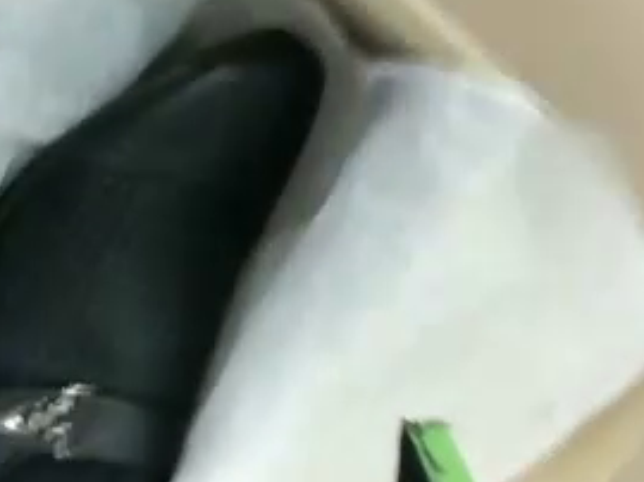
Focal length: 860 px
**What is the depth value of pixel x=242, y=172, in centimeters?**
31.2

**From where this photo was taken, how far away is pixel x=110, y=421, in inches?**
11.4

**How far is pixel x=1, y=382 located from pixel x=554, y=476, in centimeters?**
28.9

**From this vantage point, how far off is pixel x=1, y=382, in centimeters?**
28.7

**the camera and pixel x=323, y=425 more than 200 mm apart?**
yes

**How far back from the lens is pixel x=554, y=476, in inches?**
17.2

